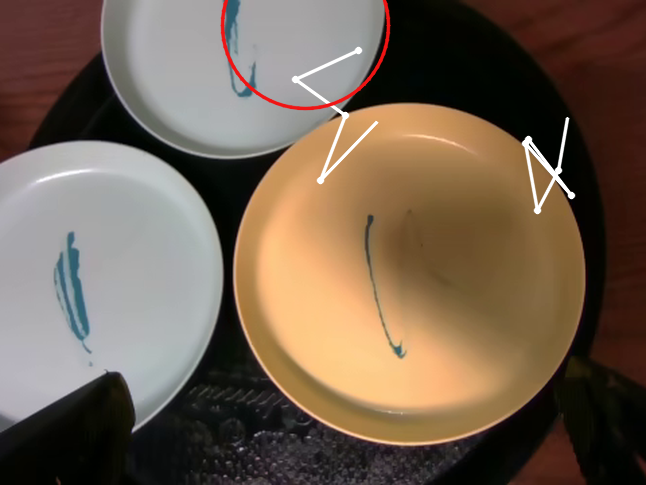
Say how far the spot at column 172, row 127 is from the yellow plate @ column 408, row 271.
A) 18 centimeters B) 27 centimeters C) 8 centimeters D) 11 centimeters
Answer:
A
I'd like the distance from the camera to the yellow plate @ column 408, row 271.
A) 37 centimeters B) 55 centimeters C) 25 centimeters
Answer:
C
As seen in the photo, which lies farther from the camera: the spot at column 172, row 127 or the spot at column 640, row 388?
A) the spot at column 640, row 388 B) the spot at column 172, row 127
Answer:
B
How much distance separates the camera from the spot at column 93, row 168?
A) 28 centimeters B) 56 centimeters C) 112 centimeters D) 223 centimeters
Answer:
A
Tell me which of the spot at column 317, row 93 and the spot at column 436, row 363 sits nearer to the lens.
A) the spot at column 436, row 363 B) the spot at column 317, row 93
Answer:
A
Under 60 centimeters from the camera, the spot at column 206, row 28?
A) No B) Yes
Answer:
B
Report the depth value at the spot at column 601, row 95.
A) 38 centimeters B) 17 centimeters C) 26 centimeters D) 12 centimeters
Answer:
C
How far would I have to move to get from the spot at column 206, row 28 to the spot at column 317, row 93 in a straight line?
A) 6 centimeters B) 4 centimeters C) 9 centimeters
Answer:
C
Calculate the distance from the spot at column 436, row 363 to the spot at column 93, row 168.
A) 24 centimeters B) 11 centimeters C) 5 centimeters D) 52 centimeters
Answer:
A
